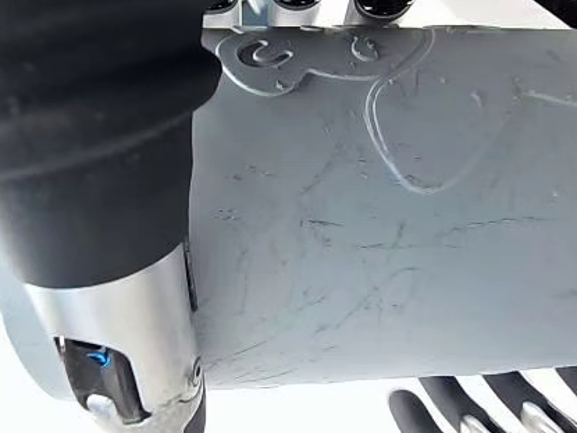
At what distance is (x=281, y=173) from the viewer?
0.082m

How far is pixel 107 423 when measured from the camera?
0.074 metres

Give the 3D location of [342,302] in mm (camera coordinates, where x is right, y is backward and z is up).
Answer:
(10, -86, -17)

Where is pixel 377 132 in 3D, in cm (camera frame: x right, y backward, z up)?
(1.7, -8.6, 1.6)

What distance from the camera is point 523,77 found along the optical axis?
9.7 centimetres

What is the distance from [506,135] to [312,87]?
0.041 meters

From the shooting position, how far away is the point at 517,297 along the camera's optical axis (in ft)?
0.315

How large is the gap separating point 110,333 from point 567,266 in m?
0.093

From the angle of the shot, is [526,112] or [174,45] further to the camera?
[526,112]

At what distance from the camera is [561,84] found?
9.9 centimetres

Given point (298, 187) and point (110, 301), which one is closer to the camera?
point (110, 301)

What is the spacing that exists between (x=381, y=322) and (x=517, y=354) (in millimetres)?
38

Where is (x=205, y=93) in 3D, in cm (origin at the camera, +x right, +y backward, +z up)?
(-1.1, -5.5, 1.7)

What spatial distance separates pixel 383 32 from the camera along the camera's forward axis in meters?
0.093

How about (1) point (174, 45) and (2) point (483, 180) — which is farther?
(2) point (483, 180)

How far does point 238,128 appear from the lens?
82 mm

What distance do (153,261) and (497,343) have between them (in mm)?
79

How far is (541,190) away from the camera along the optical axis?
9.5 centimetres

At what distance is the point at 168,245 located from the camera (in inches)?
2.44

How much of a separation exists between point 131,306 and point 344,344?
47mm
